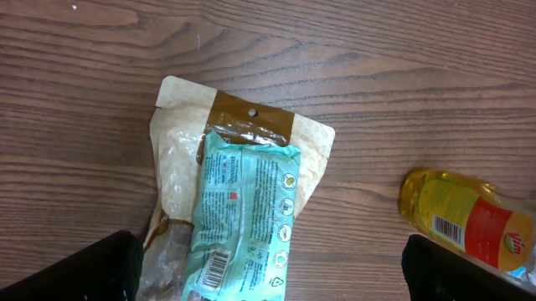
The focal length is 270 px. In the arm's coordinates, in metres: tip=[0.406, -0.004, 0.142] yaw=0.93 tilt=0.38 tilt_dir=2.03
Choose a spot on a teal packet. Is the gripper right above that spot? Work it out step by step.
Teal packet: at (235, 271)
Where the gripper would land: (241, 179)
Error right in the picture ≈ -0.006 m
Error up in the picture ≈ -0.066 m
Picture right, in the arm's axes = (cos(yaw), sin(yaw)) = (cos(0.93), sin(0.93)) = (0.598, 0.802)
Picture up, in the arm's axes = (-sin(yaw), cos(yaw)) = (-0.802, 0.598)
Move = error right · picture right + error up · picture up = -0.006 · (0.598, 0.802) + (-0.066) · (-0.802, 0.598) = (0.049, -0.044) m
Target = tip + move = (0.406, -0.004) + (0.049, -0.044) = (0.455, -0.048) m
Length of the move = √(0.049² + (-0.044)²) = 0.066 m
Lined up (within 0.02 m)? 0.066 ≥ 0.02, so no
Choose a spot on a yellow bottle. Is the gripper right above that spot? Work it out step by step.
Yellow bottle: at (453, 206)
Where the gripper would land: (241, 179)
Error right in the picture ≈ 0.172 m
Error up in the picture ≈ -0.025 m
Picture right, in the arm's axes = (cos(yaw), sin(yaw)) = (cos(0.93), sin(0.93)) = (0.598, 0.802)
Picture up, in the arm's axes = (-sin(yaw), cos(yaw)) = (-0.802, 0.598)
Move = error right · picture right + error up · picture up = 0.172 · (0.598, 0.802) + (-0.025) · (-0.802, 0.598) = (0.123, 0.123) m
Target = tip + move = (0.406, -0.004) + (0.123, 0.123) = (0.529, 0.119) m
Length of the move = √(0.123² + 0.123²) = 0.174 m
Lined up (within 0.02 m)? 0.174 ≥ 0.02, so no
